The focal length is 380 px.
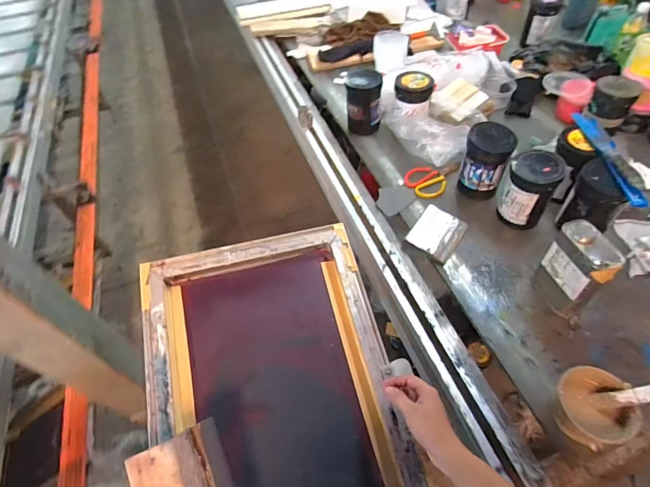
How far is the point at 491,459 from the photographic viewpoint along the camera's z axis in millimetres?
584

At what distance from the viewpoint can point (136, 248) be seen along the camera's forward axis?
73.88 inches

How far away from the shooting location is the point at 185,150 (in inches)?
92.15

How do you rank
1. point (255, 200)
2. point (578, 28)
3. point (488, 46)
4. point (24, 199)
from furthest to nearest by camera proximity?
point (255, 200) > point (578, 28) > point (488, 46) > point (24, 199)

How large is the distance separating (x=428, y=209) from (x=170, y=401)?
691 millimetres

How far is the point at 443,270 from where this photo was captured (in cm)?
83.7

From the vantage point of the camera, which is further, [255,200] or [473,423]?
[255,200]

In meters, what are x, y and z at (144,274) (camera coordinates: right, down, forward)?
(-0.331, 0.056, 0.714)

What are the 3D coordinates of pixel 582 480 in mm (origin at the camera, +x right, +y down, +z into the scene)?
(427, 393, 610)

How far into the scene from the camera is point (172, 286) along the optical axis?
2.399 ft

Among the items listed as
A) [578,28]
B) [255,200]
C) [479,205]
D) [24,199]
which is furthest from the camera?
[255,200]

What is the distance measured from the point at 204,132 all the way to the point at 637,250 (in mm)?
2275

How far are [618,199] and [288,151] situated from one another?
5.491 ft

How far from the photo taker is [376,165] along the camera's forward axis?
3.511 feet

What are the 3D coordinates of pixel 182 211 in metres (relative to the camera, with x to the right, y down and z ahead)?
(-0.757, -0.168, 2.058)

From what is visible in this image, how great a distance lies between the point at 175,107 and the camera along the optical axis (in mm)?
2586

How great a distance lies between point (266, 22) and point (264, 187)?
0.803 m

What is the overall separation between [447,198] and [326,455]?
2.178 ft

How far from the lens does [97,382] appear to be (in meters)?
0.802

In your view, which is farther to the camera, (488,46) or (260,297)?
(488,46)

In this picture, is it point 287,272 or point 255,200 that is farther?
point 255,200

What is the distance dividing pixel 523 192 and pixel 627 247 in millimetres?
282

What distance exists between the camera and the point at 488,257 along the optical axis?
2.753 feet
